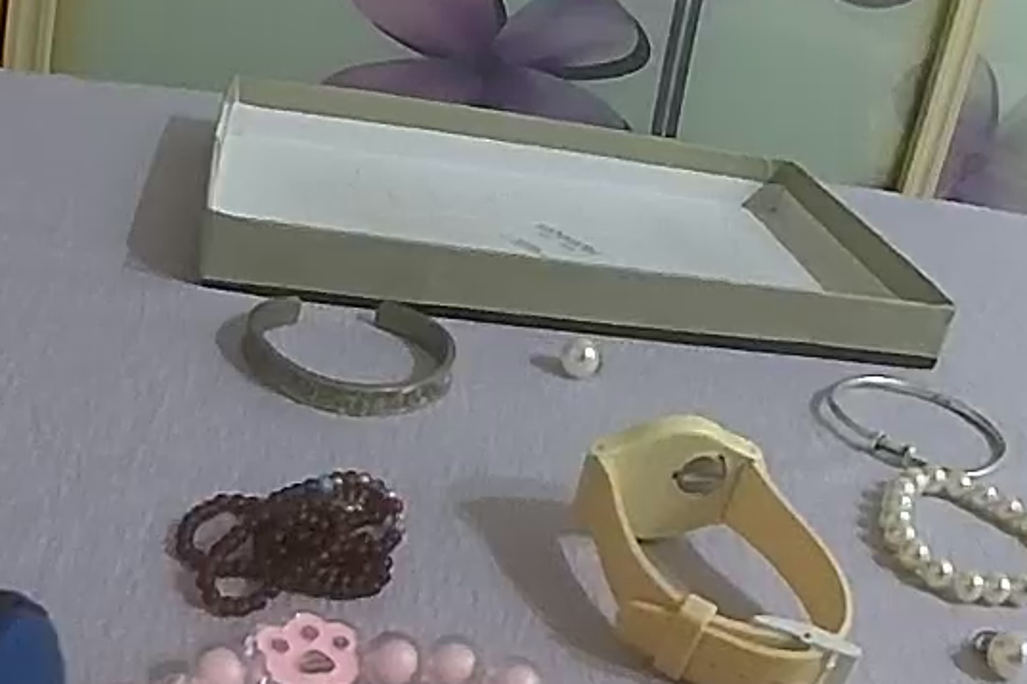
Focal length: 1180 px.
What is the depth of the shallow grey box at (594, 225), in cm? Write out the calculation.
Physical span ≈ 30.8 cm
Opposite edges: (209, 179), (910, 263)
Span in the image = sqrt((910 - 209)^2 + (263 - 179)^2) = 706 px
Depth = focal length * physical span / span in the image = 1180 * 30.8 / 706 = 51.5 cm
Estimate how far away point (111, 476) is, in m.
0.280
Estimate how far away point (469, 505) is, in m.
0.308
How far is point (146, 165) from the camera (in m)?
0.488
